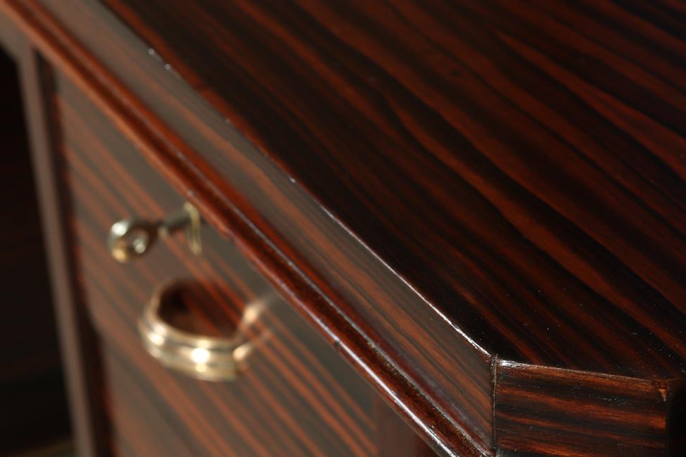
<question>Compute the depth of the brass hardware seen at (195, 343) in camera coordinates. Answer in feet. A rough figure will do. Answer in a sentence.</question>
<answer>Its depth is about 4 ft.</answer>
